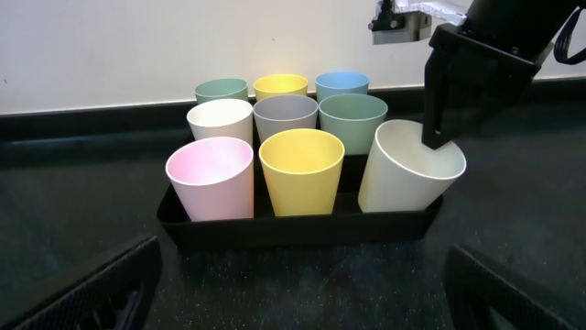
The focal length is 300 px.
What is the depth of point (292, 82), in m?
0.48
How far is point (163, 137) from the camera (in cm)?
52.5
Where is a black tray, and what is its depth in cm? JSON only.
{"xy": [302, 229], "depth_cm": 28.5}
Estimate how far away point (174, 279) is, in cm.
26.8
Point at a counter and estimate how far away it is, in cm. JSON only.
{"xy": [73, 202], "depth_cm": 37.7}
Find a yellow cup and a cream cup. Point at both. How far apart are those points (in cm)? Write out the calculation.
Yellow cup: at (300, 174), depth ≈ 25.0 cm
Cream cup: at (403, 179), depth ≈ 24.5 cm
Gap in the image plane ≈ 8.5 cm
Depth gap = 25.0 - 24.5 = 0.5 cm
Straight-line distance = √(gap in the image plane² + depth gap²) = √(8.5² + 0.5²) = 8.5 cm
